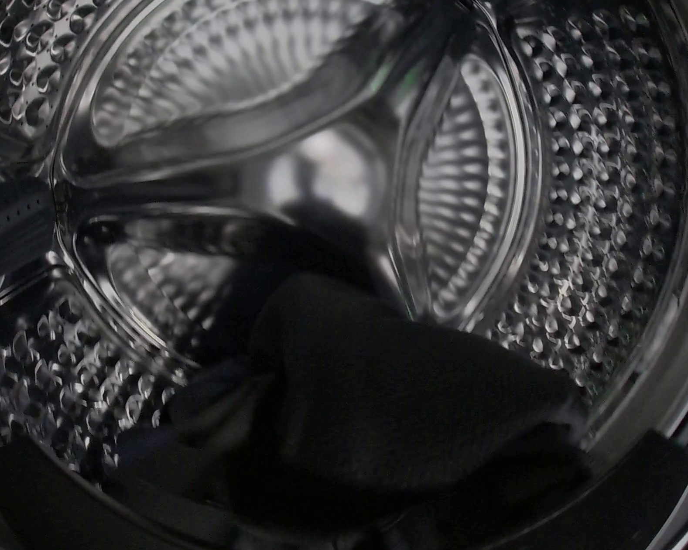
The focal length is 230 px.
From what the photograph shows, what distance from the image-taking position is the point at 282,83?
11.4 cm

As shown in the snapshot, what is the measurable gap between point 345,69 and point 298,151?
70 millimetres

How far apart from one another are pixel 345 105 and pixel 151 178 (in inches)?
5.86

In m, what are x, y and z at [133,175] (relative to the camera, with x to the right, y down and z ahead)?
(-0.161, -0.074, 0.122)

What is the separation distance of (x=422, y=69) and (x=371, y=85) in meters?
0.054

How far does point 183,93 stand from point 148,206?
0.290 ft

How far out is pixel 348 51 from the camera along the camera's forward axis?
11.5 centimetres

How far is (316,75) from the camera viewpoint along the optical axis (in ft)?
0.377

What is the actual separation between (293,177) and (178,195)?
0.289ft

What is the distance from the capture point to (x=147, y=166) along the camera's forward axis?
121 millimetres

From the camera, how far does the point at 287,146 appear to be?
0.123 meters

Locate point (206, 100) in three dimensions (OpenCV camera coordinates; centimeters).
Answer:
(-9.3, -11.8, 11.2)

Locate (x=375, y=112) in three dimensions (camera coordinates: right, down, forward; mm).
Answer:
(22, -107, 128)

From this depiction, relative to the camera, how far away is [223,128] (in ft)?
0.387

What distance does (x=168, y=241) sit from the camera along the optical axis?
14.6 cm

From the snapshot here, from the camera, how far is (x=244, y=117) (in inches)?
4.59

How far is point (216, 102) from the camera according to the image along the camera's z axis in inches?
4.44
